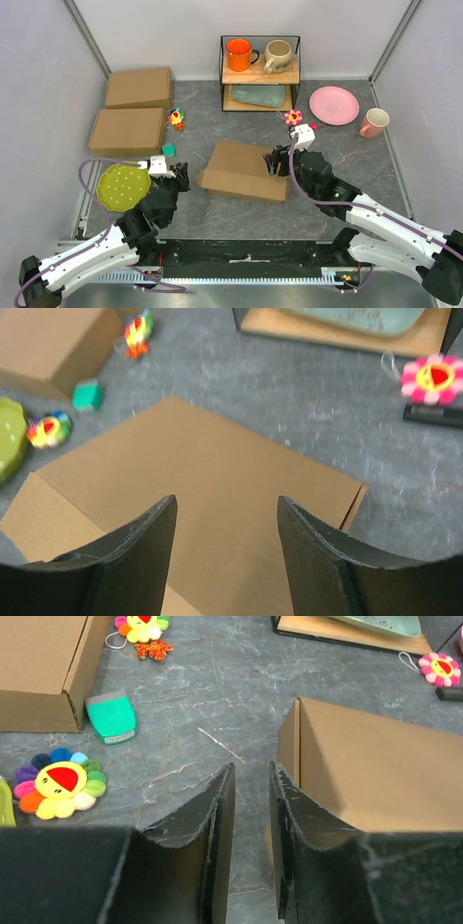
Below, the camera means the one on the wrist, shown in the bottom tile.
Distance of the box at (398, 771) from the lens?
Answer: I'd estimate 25.4 cm.
Determine the left-right offset of the box at (398, 771) from the fingertips.
Answer: Approximately 11.6 cm to the right.
